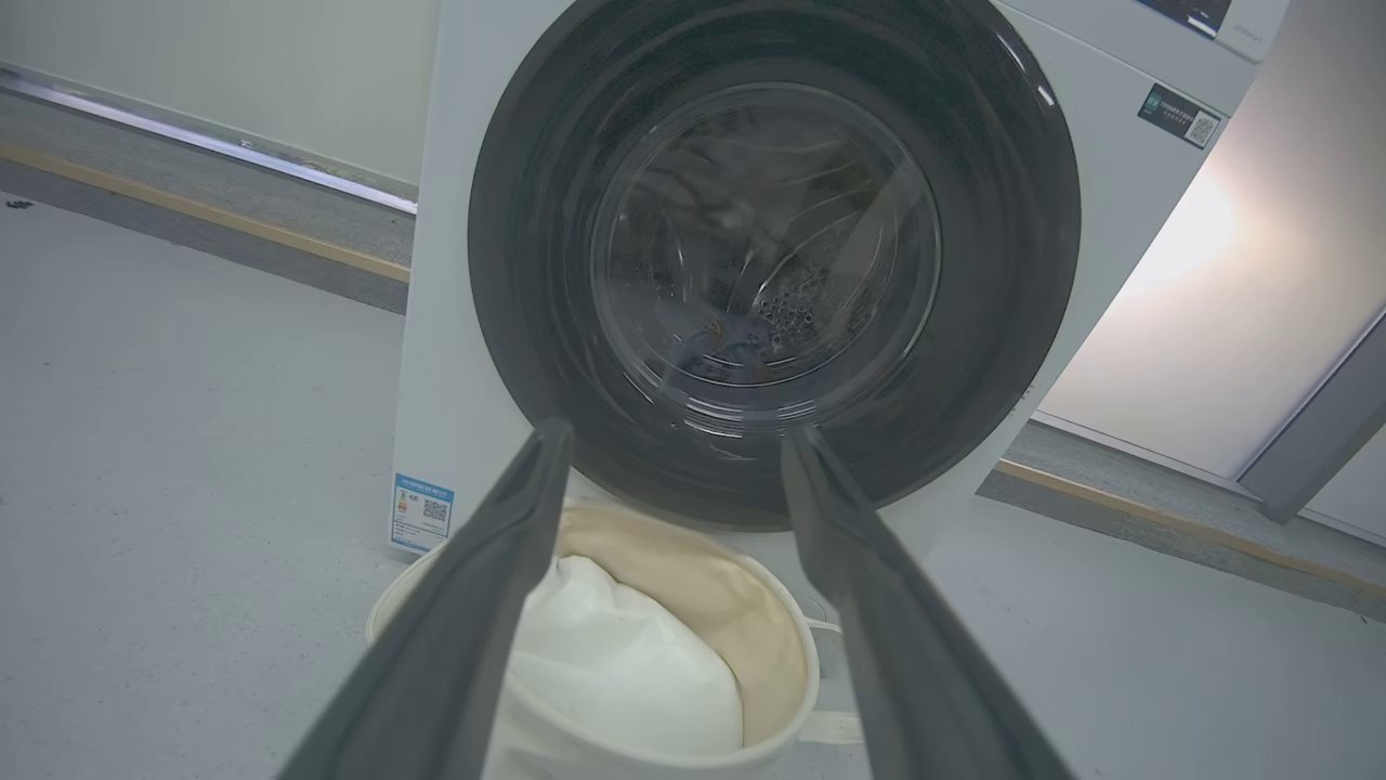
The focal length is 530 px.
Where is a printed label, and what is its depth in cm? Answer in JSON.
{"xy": [420, 527], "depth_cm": 63.1}
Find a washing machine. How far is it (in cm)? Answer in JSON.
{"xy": [796, 209], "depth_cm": 46.6}
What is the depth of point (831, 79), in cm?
40.0
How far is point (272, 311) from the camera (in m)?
1.099
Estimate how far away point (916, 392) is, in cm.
48.4
